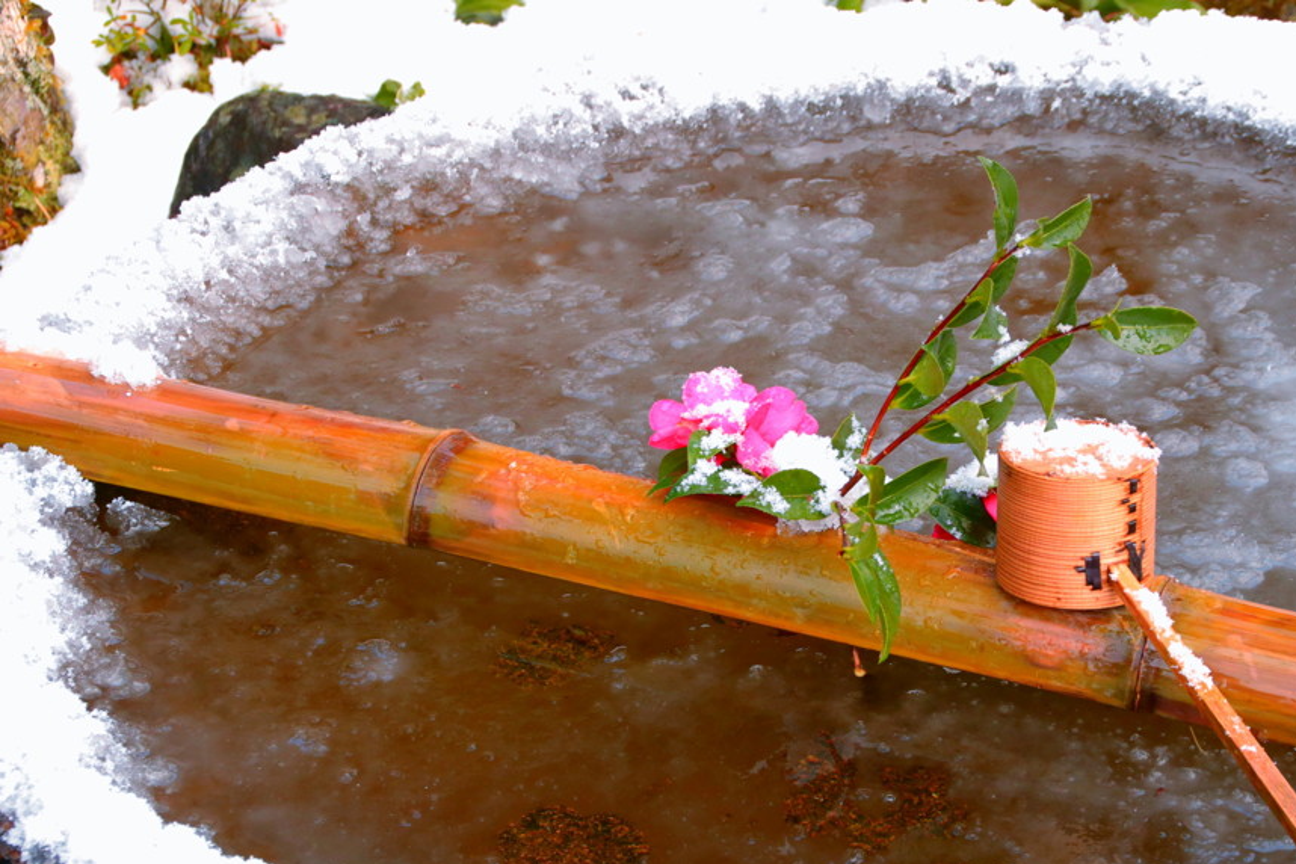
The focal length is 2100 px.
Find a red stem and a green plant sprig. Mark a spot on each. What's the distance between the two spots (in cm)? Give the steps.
Red stem: pixel (959, 396), depth ≈ 95.7 cm
Green plant sprig: pixel (959, 402), depth ≈ 94.0 cm
Difference in the image plane ≈ 0.4 cm
Depth difference = 95.7 - 94.0 = 1.7 cm
Straight-line distance = √(difference in the image plane² + depth difference²) = √(0.4² + 1.7²) = 1.7 cm
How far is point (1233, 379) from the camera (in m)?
1.278
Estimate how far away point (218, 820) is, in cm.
98.3
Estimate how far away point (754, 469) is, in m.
0.996
